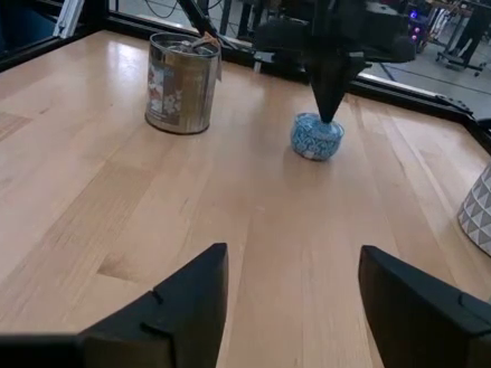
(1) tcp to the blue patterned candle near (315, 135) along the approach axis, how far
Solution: 13.0 in
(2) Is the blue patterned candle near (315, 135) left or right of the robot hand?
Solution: right
